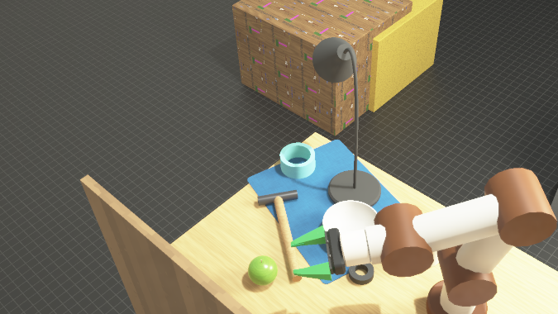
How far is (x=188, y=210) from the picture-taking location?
2.71 m

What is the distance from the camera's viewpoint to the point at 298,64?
2.89 meters

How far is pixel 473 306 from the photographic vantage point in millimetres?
1290

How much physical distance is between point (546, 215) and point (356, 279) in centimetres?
50.9

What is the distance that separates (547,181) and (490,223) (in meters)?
1.78

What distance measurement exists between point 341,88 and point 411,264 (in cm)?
172.7

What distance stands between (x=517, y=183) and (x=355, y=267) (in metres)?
0.49

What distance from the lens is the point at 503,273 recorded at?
1469 mm

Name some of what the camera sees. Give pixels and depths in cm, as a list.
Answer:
- hammer (283, 225): 157.8 cm

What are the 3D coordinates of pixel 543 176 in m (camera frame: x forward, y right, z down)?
(2.740, 1.199, 0.088)

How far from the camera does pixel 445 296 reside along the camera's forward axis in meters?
1.33

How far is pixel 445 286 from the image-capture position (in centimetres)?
129.5

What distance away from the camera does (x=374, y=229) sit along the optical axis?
1.21m

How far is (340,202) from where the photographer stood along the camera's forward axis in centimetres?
158.7

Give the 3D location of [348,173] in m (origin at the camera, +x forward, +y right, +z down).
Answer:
(1.710, 0.197, 0.046)
